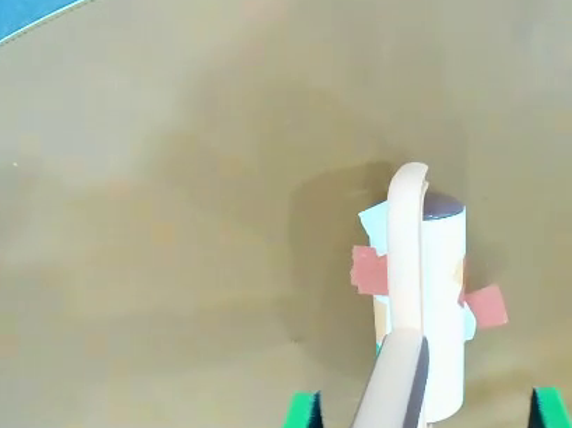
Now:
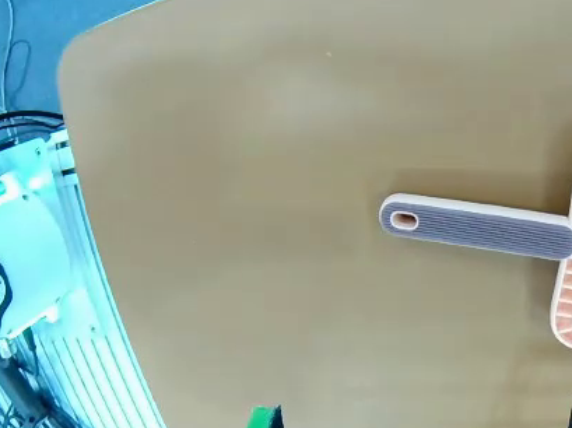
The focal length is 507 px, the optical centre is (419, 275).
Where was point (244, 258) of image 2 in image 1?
[3, 399]
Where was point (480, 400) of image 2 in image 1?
out of view
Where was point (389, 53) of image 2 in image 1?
[80, 144]
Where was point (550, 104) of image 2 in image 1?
[266, 162]
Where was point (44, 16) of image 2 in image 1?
out of view
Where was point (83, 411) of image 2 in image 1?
out of view
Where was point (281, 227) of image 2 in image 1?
[25, 361]
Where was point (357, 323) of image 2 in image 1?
out of view
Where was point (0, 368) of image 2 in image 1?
out of view
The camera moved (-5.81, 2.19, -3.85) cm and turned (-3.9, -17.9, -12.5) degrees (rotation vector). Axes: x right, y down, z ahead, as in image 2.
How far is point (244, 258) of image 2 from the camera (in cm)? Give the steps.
Match in image 1: (3, 399)
Lens distortion: too large to triangulate
Depth by eye: about 33.7 cm
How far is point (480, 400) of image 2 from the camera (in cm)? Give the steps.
Match in image 1: out of view, so can't triangulate
Depth by eye: about 35.3 cm
